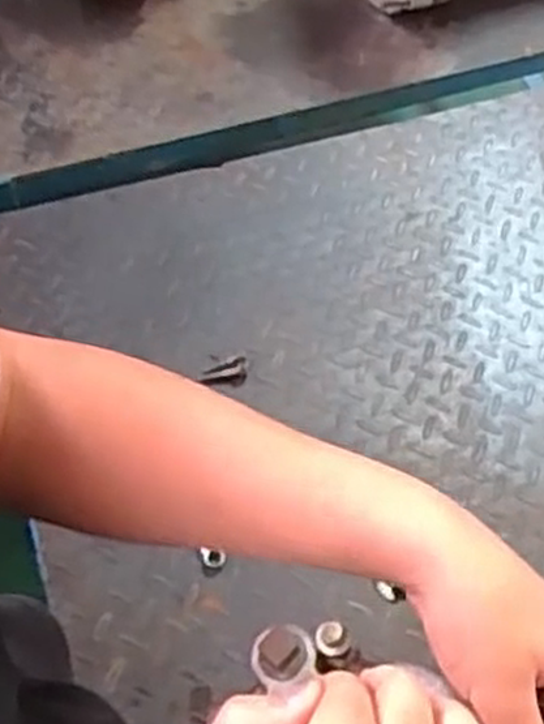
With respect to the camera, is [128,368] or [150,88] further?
[150,88]

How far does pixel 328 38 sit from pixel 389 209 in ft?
0.966

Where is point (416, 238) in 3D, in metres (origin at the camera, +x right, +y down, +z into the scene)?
(0.166, -0.143, 1.081)

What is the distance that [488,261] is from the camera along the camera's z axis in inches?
42.22

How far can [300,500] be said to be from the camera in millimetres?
455

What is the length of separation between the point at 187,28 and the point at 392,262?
44.7 centimetres

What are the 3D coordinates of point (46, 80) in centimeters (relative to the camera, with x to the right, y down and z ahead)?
(-27.8, -34.9, 116.8)

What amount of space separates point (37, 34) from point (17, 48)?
0.105 ft

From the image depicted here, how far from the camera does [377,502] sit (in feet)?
1.467

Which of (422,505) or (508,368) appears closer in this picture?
(422,505)

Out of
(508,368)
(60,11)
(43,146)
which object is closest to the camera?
(508,368)

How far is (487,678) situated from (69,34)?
1036 mm

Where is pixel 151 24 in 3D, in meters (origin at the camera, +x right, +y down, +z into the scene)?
(-0.158, -0.448, 1.238)

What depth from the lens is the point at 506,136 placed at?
45.37 inches

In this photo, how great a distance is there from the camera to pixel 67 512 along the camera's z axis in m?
0.479

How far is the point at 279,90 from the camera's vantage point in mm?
1175

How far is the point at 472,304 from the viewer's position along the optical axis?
104.6 cm

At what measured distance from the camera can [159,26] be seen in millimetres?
1228

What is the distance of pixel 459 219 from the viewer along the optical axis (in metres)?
1.094

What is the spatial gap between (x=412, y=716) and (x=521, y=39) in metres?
1.079

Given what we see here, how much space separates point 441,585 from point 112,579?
490mm

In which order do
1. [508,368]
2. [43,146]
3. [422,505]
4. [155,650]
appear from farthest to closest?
[43,146] > [508,368] > [155,650] > [422,505]

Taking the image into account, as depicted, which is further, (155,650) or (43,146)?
(43,146)
